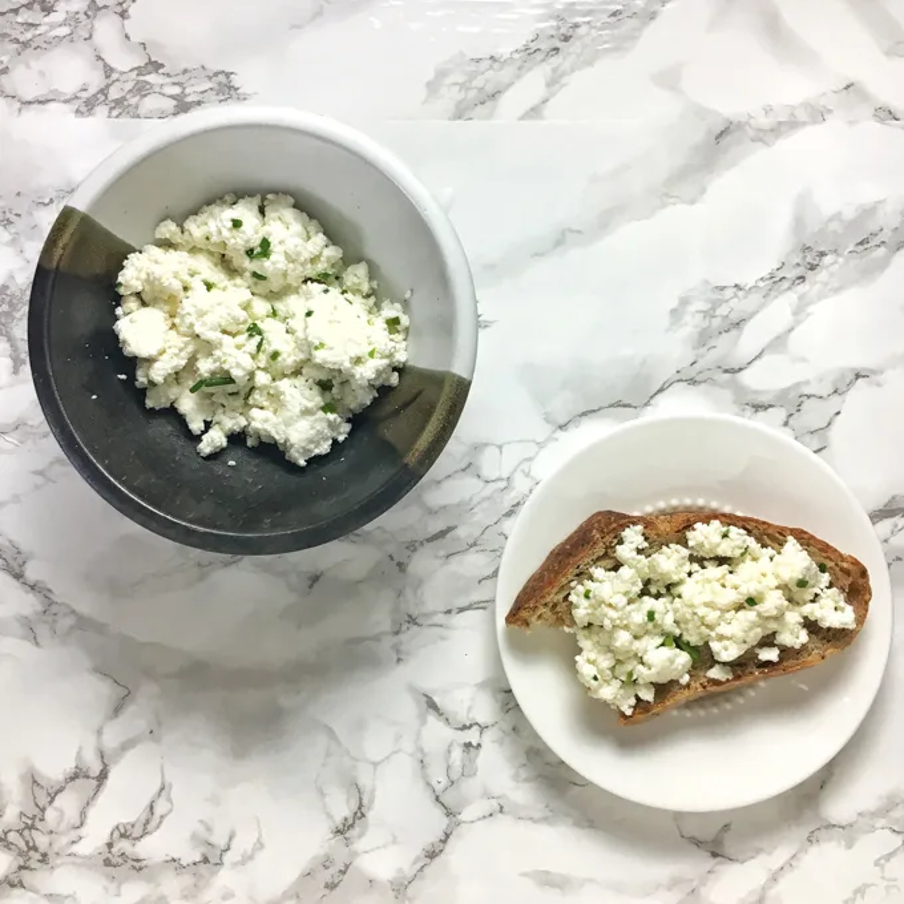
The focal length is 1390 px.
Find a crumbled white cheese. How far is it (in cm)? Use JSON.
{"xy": [257, 327], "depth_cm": 52.2}
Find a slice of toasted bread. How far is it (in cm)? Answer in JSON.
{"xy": [673, 531], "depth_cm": 55.3}
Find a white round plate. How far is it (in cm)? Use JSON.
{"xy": [725, 722], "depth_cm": 57.3}
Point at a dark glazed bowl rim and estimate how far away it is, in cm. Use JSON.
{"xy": [439, 415], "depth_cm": 51.8}
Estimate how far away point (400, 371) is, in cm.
53.9
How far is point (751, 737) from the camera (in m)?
0.57
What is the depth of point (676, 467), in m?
0.57
